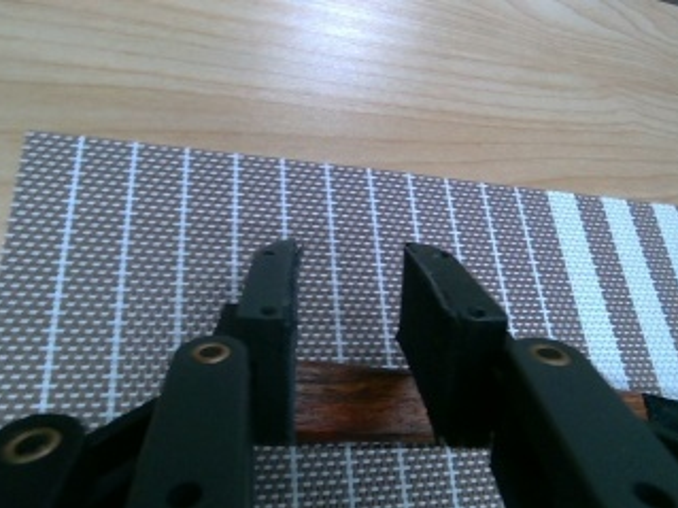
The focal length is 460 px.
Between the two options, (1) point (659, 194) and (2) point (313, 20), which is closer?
(2) point (313, 20)

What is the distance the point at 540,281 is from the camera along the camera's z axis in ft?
0.469

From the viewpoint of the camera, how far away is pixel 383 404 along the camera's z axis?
0.108 metres

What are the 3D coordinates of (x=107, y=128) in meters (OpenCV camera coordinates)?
(-0.061, -0.033, 0.116)

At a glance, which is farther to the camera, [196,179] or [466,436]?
[196,179]

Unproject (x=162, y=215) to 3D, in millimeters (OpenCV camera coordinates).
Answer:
(-44, -10, 112)

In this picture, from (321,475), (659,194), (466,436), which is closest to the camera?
(466,436)

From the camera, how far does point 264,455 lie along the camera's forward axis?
0.100 meters

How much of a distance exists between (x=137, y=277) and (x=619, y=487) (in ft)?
0.317

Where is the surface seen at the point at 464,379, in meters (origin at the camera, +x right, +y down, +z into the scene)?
(0.020, 0.020, 0.076)

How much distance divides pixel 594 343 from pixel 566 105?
9.1 centimetres

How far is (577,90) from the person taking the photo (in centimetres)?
18.4

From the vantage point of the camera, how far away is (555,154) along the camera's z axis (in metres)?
0.167

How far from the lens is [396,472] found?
0.108 m

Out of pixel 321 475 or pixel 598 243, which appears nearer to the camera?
pixel 321 475

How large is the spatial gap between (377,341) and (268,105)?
0.075 m

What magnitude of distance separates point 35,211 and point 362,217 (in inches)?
3.25

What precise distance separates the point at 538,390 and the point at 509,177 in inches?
4.14

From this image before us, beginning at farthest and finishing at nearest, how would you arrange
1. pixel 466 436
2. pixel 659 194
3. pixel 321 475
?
pixel 659 194
pixel 321 475
pixel 466 436

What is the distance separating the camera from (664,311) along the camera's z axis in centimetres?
15.4

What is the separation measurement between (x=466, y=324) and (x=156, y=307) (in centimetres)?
6.9

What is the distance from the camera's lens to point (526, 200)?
0.502 feet

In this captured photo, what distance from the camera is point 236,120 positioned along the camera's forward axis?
0.425ft
